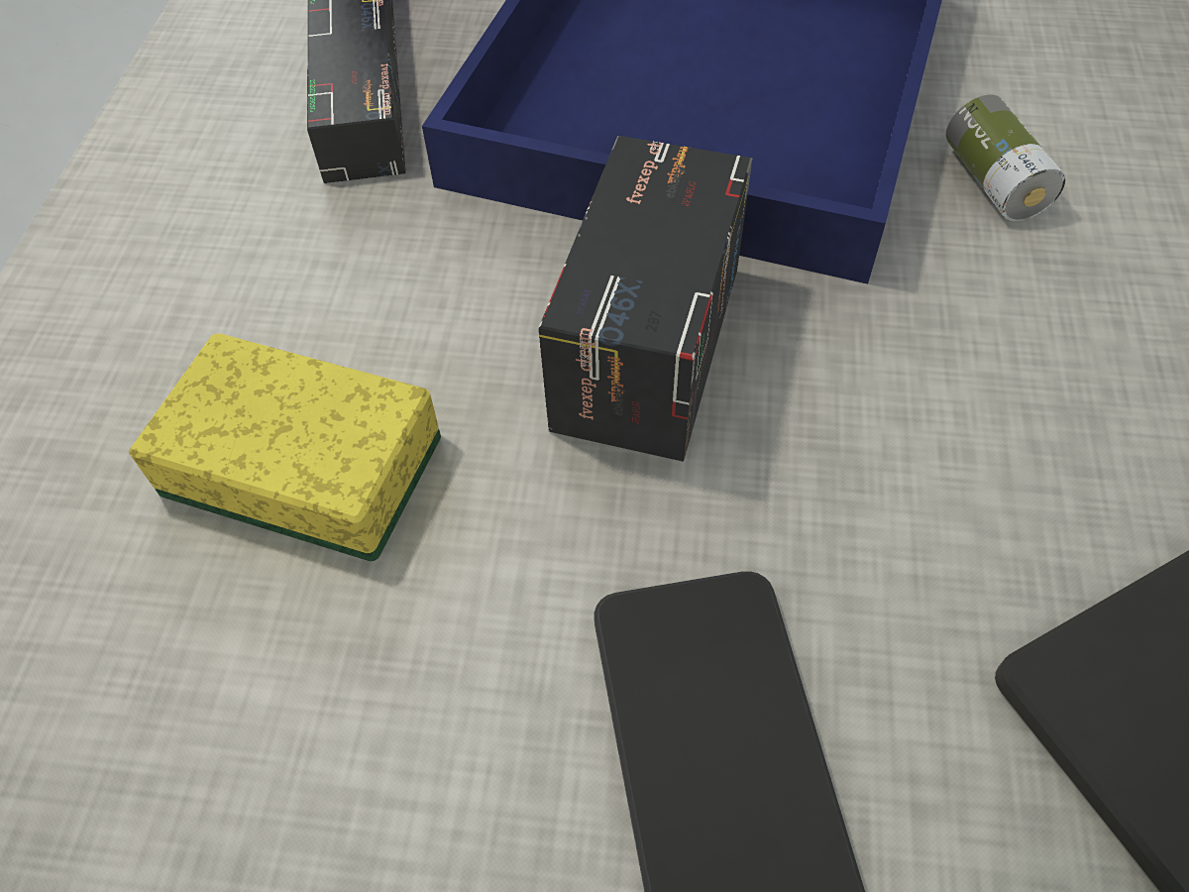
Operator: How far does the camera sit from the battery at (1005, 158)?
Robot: about 0.500m
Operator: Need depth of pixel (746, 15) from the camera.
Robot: about 0.618m
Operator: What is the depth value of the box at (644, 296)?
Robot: about 0.397m
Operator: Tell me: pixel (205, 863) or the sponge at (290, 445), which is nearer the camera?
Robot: pixel (205, 863)
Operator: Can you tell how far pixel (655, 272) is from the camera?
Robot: about 0.404m
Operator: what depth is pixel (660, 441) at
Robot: about 0.429m
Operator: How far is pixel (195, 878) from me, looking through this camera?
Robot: about 0.345m
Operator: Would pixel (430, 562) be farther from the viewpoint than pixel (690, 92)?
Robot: no
